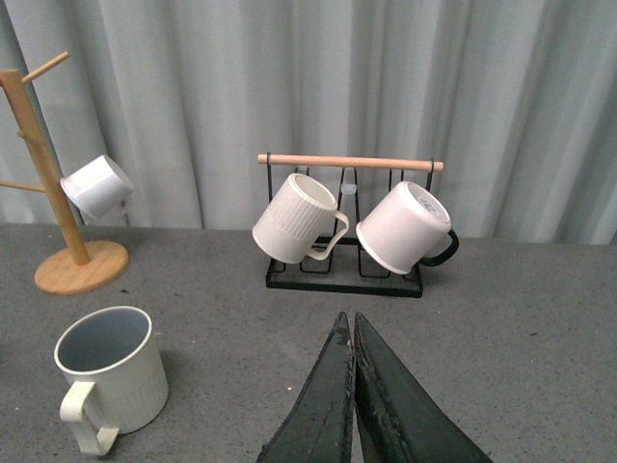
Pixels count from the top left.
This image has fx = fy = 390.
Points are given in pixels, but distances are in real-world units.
Operator: Compute the norm of the vector from point (147, 308) to point (155, 313).
Robot: Estimated: 1.8 centimeters.
Operator: I want to know how far point (280, 436) is from point (414, 87).
Robot: Close to 60.0 centimeters.
Operator: Okay, point (280, 436) versus point (414, 87): which one's closer to the camera?
Robot: It's point (280, 436).
Operator: Point (311, 67) is how far from the camera?
Robot: About 57.7 centimeters from the camera.
Operator: how far away is point (147, 308) from the camera in this shot
Robot: The depth is 52.5 centimeters.
